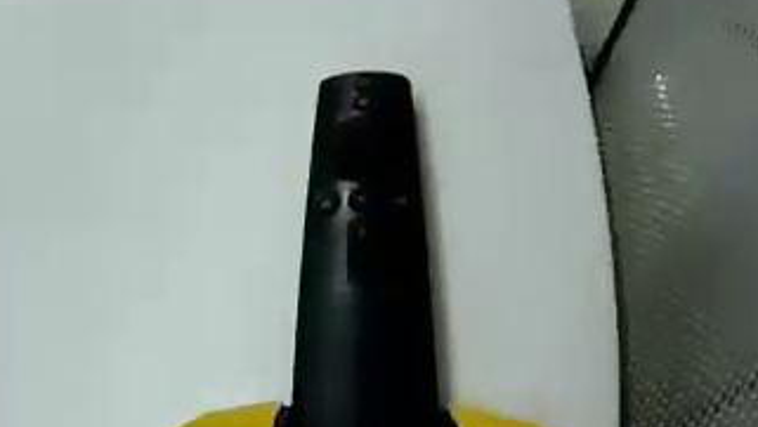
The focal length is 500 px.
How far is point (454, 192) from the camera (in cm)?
18.0
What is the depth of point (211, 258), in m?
0.164
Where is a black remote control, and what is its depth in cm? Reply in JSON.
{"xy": [364, 425], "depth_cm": 10.2}
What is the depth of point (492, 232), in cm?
16.7
